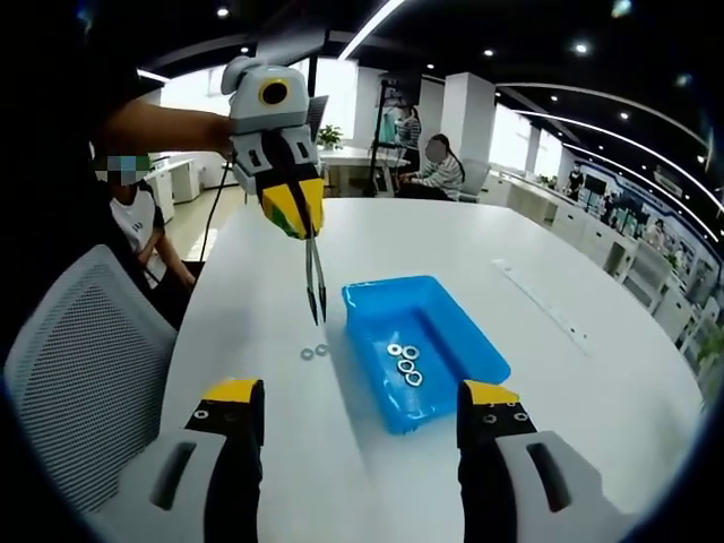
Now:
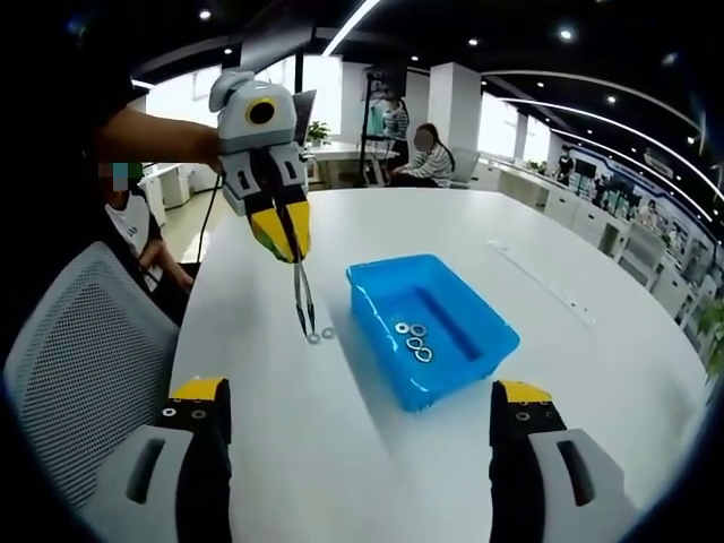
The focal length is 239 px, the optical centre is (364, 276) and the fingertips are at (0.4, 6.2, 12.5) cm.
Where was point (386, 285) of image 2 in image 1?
[383, 305]
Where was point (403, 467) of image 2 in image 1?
[383, 488]
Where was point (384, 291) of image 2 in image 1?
[380, 311]
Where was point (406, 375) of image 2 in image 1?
[394, 398]
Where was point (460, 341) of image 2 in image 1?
[452, 366]
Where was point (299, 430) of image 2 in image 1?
[286, 445]
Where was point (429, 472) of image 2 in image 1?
[408, 494]
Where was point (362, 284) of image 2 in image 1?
[359, 303]
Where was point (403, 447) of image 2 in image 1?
[385, 470]
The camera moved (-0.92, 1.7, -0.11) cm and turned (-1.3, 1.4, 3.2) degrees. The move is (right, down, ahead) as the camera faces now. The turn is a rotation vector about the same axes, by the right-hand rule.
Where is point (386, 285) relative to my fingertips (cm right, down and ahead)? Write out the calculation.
Match in image 1: (383, 305)
Lens distortion: small
With the camera's turn undone = (383, 305) rotated by (1.3, -1.4, -3.2) degrees = (379, 299)
Disparity in y = 299 - 285 = 14 px
Pixels from centre = 299 - 276 = 23 px
Depth = (focal length · move down - pixels from centre · move ahead) / disparity = (239 · 1.7 - 23 · (-0.11)) / 14 = (406.3 - (-2.53)) / 14 = 408.83 / 14 = 29.2 cm
Right of the camera = (x - centre x) · depth / focal length = (386 - 364) · 29.2 / 239 = 2.7 cm
Down from the camera = (y - centre y) · depth / focal length = (285 - 276) · 29.2 / 239 = 1.1 cm
Offset = (right, down, depth) - fingertips = (2.7, 1.1, 29.2) - (0.4, 6.2, 12.5) = (2.3, -5.1, 16.7) cm
Between the fingers? no
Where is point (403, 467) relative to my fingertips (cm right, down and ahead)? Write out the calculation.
Match in image 1: (383, 488)
Lens distortion: large, but it has little effect on this depth
With the camera's turn undone = (383, 488) rotated by (1.3, -1.4, -3.2) degrees = (388, 477)
Disparity in x = 388 - 403 = -15 px
Pixels from centre = 388 - 364 = 24 px
Depth = (focal length · move right - pixels from centre · move ahead) / disparity = (239 · (-0.92) - 24 · (-0.11)) / (-15) = (-219.88 - (-2.64)) / (-15) = -217.24 / (-15) = 14.5 cm
Right of the camera ≈ 3.1 cm
Down from the camera ≈ 15.4 cm
Offset = (right, down, depth) - fingertips = (3.1, 15.4, 14.5) - (0.4, 6.2, 12.5) = (2.7, 9.2, 2.0) cm
Between the fingers? no
